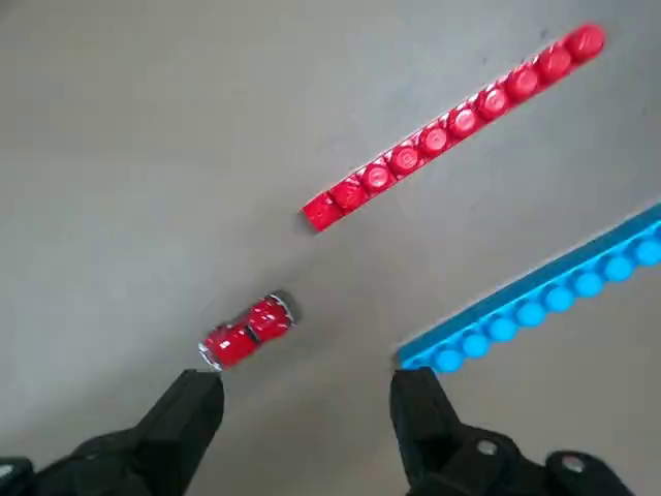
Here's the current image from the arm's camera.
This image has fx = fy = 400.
In this image, the depth of the toy car at x=238, y=338 is roughly 43 centimetres.
The red block at x=322, y=212 has a width of 3 centimetres.
Seen from the camera, the red block at x=322, y=212 lies at a depth of 39 centimetres.
A straight line from the blue block at x=611, y=257 to the toy car at x=238, y=338 would be 39 centimetres long.
